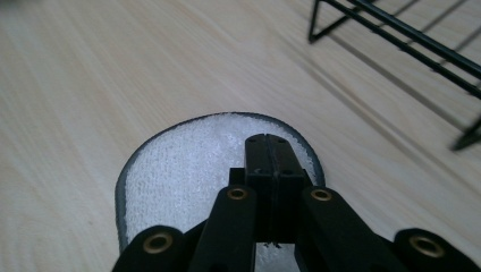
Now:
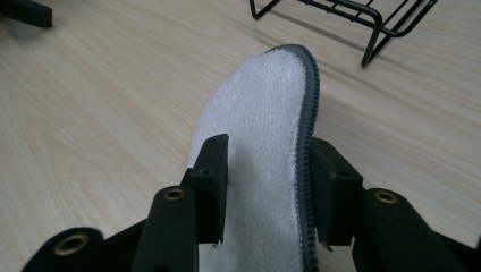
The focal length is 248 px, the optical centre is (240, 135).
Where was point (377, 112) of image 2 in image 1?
[471, 227]
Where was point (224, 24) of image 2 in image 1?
[266, 40]
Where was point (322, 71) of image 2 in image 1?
[394, 142]
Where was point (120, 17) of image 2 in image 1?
out of view
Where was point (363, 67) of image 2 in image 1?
[454, 150]
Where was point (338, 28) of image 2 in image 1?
[420, 82]
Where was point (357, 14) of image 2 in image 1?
[450, 67]
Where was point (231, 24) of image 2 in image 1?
[277, 42]
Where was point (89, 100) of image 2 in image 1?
[69, 112]
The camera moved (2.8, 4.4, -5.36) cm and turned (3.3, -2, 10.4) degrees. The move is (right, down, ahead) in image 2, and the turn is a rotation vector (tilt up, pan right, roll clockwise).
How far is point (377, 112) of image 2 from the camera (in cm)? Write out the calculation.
Match in image 1: (471, 227)
Lens distortion: small
Without the rotation = (471, 227) rotated by (-3.3, 2, -10.4) degrees = (507, 200)
Disparity in x = 507 - 377 = 130 px
Pixels from centre = 507 - 240 = 267 px
Depth = (focal length × move right - pixels from centre × move ahead) / disparity = (248 × 2.8 - 267 × (-5.36)) / 130 = (694.4 - (-1431.12)) / 130 = 2125.52 / 130 = 16.4 cm
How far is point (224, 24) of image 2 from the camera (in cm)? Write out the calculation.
Match in image 1: (266, 40)
Lens distortion: small
Without the rotation = (266, 40) rotated by (-3.3, 2, -10.4) degrees = (258, 52)
Disparity in x = 258 - 224 = 34 px
Pixels from centre = 258 - 240 = 18 px
Depth = (focal length × move right - pixels from centre × move ahead) / disparity = (248 × 2.8 - 18 × (-5.36)) / 34 = (694.4 - (-96.48)) / 34 = 790.88 / 34 = 23.3 cm
